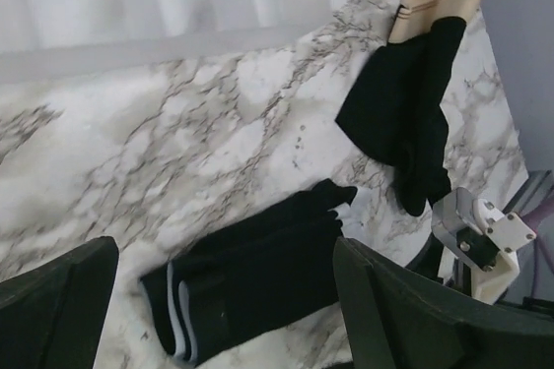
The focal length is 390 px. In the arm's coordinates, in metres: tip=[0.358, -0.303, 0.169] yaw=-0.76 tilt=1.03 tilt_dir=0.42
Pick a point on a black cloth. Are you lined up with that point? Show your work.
Black cloth: at (390, 115)
Where the gripper would land, going straight down: (121, 231)
Error right in the picture: about 0.273 m
Error up in the picture: about 0.116 m
Picture right, in the arm's axes = (cos(yaw), sin(yaw)) = (cos(-0.76), sin(-0.76)) = (0.725, -0.689)
Picture up, in the arm's axes = (-sin(yaw), cos(yaw)) = (0.689, 0.725)
Move = error right * picture right + error up * picture up = 0.273 * (0.725, -0.689) + 0.116 * (0.689, 0.725) = (0.278, -0.104) m
Target = tip + move = (0.358, -0.303) + (0.278, -0.104) = (0.636, -0.407) m
Distance to move = sqrt(0.278^2 + (-0.104)^2) = 0.297 m
Lined up (within 0.02 m)? 0.297 >= 0.02, so no
